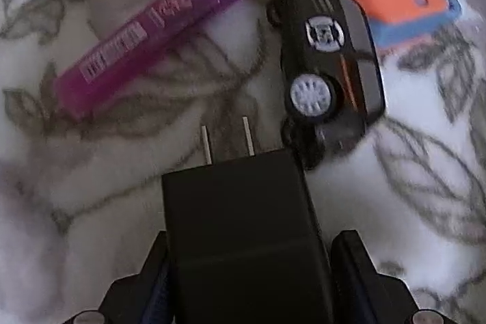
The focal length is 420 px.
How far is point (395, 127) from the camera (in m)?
0.132
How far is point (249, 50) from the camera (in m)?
0.144
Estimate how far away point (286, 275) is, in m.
0.096
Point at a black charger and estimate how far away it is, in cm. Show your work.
Location: (251, 281)
Edges: (169, 254), (316, 222)
Size in pixels = sqrt((316 - 169)**2 + (254 - 222)**2) = 150 px
True size ~ 3.7 cm
Distance = focal length * true size / size in pixels = 420 * 3.7 / 150 = 10.4 cm
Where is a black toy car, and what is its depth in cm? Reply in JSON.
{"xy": [334, 98], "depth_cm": 10.4}
